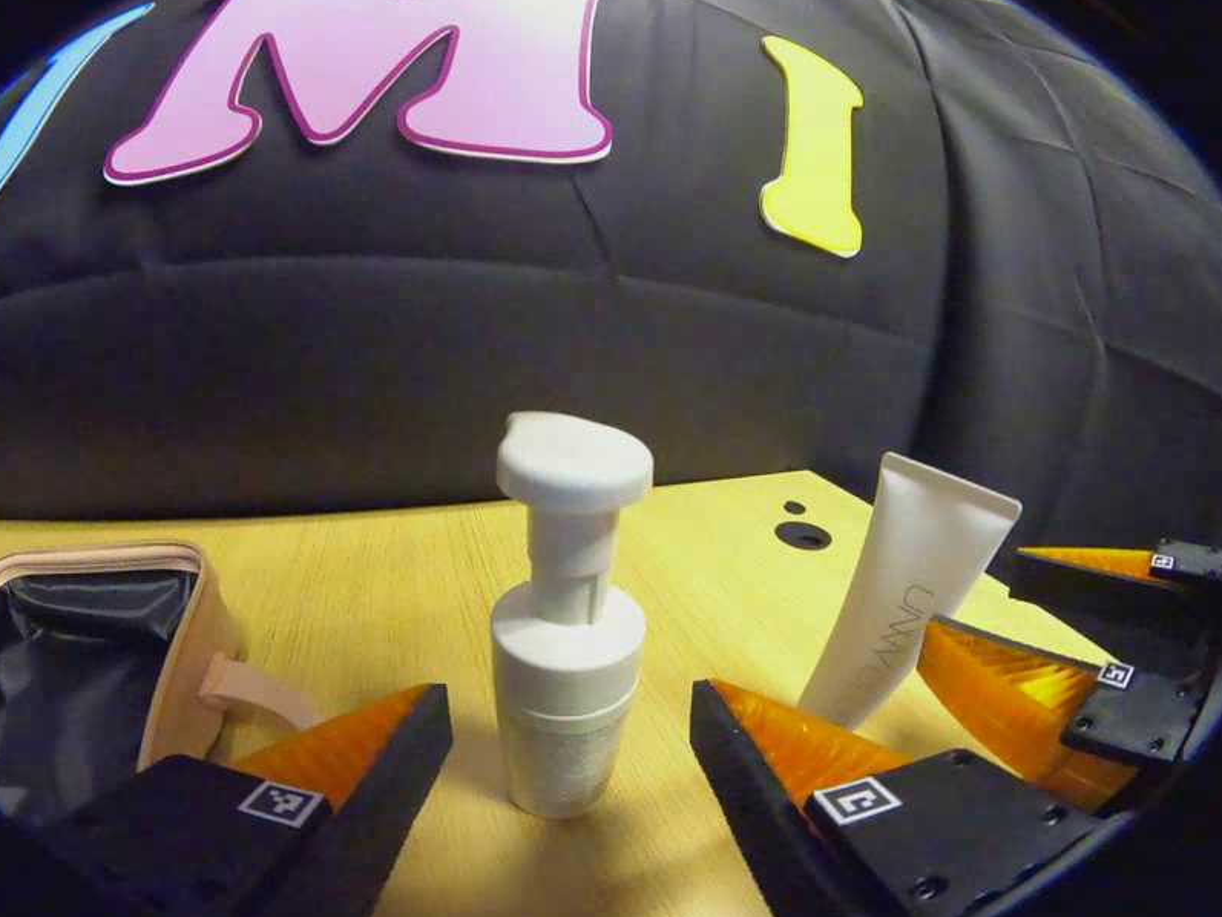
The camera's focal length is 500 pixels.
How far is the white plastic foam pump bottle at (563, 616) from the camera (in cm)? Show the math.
True size ≈ 4.1 cm
Edges: (492, 613), (645, 620)
Apparent size = √((645 − 492)² + (620 − 613)²) = 153 px
Depth = focal length × true size / apparent size = 500 × 4.1 / 153 = 13.4 cm
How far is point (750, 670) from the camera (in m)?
0.285
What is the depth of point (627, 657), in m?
0.120
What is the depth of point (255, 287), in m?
0.266
